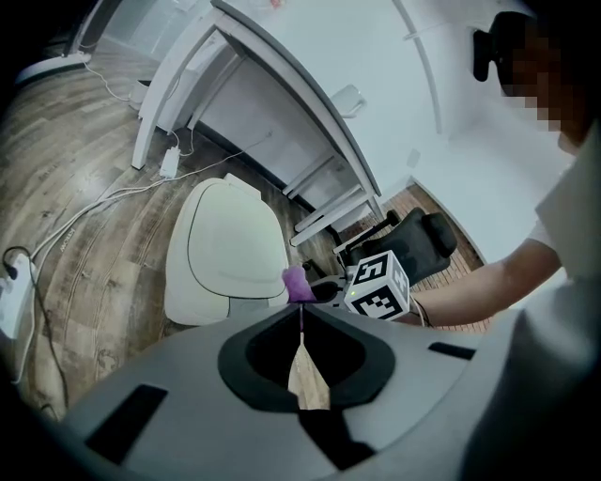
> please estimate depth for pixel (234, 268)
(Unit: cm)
19.4 centimeters
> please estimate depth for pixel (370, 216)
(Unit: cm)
189.6 centimeters
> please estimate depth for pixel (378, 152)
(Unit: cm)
136.5 centimeters
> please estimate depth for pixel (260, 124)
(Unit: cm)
100.3 centimeters
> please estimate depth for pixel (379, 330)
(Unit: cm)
6.1 centimeters
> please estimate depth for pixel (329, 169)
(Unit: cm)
145.5 centimeters
